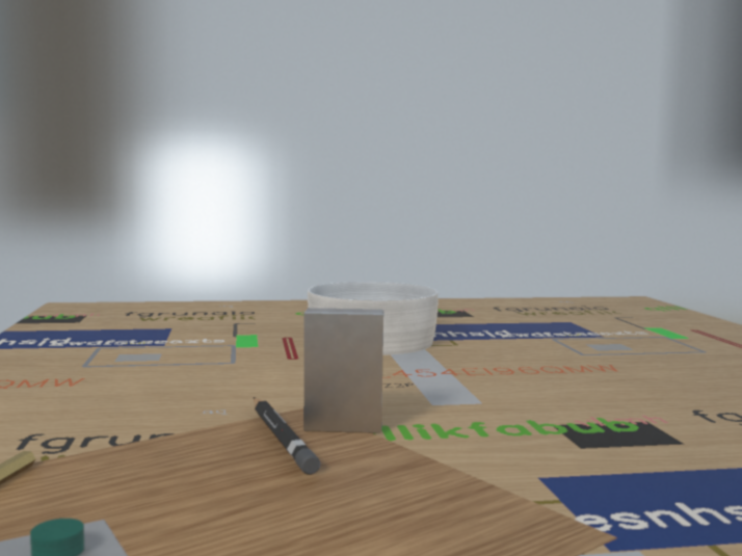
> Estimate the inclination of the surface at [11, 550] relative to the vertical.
90 deg.
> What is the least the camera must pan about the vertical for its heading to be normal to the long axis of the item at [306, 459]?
69 deg.
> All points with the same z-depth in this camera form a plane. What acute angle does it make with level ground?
83 deg.
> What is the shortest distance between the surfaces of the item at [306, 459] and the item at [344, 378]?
0.01 m.
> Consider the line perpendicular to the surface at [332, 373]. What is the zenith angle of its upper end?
90 deg.
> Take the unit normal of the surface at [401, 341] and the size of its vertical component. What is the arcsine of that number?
9 deg.
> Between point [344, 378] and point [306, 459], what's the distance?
0.07 m.
